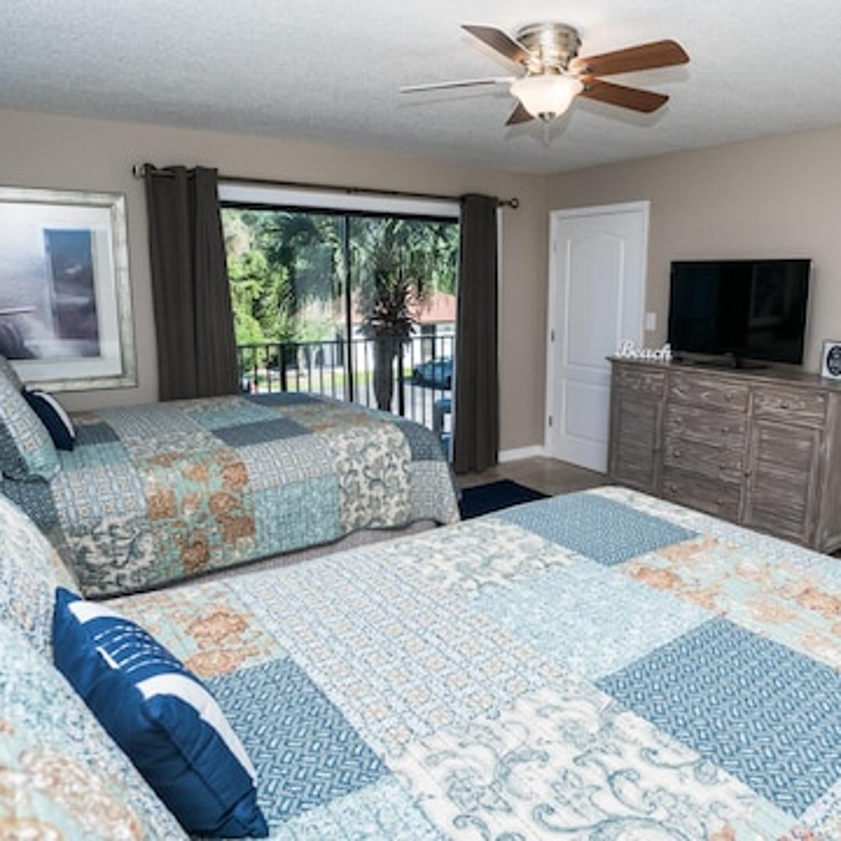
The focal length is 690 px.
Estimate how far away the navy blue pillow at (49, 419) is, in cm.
292.2
